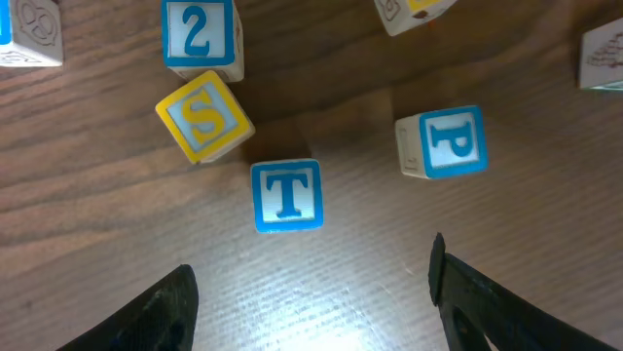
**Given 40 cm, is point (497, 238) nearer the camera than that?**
yes

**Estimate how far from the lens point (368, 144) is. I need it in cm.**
17 cm

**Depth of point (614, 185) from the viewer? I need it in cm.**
18 cm

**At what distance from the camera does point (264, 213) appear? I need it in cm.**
14 cm

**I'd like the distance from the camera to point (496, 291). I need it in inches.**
3 in

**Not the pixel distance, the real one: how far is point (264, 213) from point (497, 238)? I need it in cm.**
14 cm

